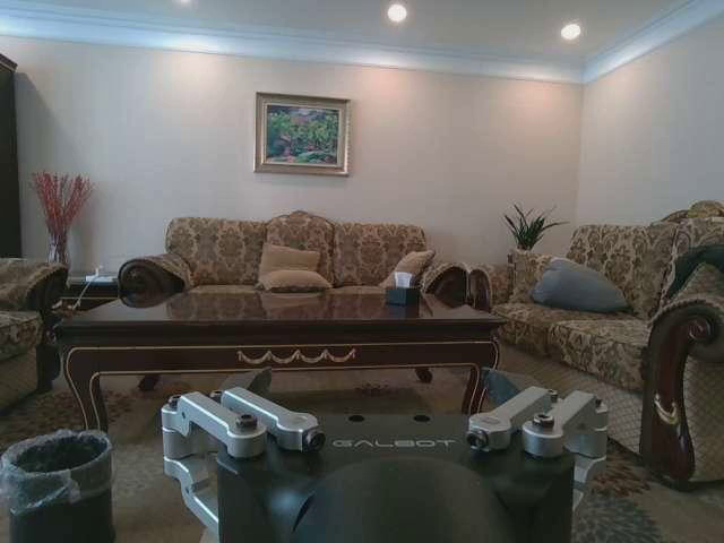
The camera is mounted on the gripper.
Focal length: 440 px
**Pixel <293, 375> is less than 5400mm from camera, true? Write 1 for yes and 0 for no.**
1

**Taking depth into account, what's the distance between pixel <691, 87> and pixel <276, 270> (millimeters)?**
3164

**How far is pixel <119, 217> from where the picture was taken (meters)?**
3.61

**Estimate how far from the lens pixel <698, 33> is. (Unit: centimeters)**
302

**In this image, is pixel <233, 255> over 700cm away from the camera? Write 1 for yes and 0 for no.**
0

